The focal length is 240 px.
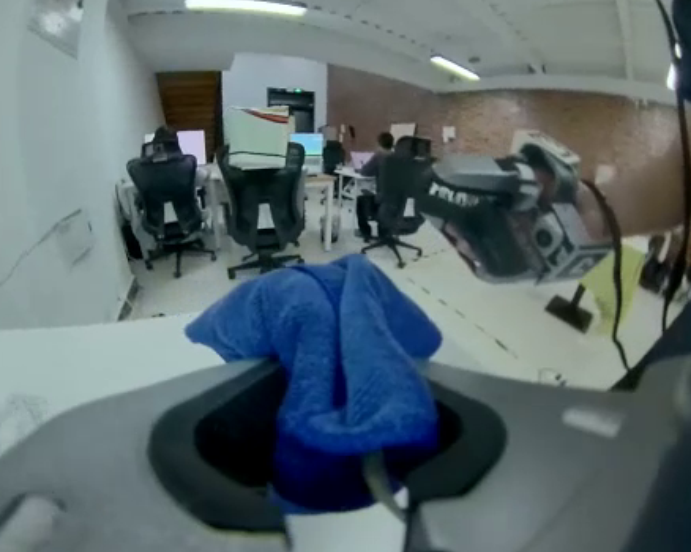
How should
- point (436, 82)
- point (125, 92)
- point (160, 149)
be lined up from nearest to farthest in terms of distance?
point (160, 149) < point (125, 92) < point (436, 82)

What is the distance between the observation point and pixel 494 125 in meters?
3.591

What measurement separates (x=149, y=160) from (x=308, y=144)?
1.453 meters

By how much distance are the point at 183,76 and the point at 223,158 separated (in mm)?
4206

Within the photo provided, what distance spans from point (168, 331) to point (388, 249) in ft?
7.599

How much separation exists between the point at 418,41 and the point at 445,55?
27.40 inches

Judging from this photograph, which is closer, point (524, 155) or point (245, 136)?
point (524, 155)

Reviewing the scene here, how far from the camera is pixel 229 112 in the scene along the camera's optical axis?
934 millimetres

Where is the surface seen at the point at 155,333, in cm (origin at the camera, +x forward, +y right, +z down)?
(29.8, -28.5, 9.9)

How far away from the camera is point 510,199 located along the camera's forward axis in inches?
7.81

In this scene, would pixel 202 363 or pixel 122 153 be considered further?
pixel 122 153

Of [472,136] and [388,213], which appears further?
[472,136]

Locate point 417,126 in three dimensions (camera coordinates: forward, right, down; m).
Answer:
(4.895, 1.787, -3.441)

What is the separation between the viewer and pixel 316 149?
2.134 metres

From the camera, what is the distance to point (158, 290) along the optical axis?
57.63 inches

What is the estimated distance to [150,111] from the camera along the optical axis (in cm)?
238.7

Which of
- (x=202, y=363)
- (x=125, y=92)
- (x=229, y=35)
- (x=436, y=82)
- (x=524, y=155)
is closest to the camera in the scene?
(x=524, y=155)

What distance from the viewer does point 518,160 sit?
0.615 feet

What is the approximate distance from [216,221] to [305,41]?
2.863 metres

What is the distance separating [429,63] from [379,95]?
2282 millimetres

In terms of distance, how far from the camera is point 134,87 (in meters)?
1.605

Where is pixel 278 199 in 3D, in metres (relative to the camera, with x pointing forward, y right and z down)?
(1.353, -0.404, -0.463)

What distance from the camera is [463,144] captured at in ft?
13.897
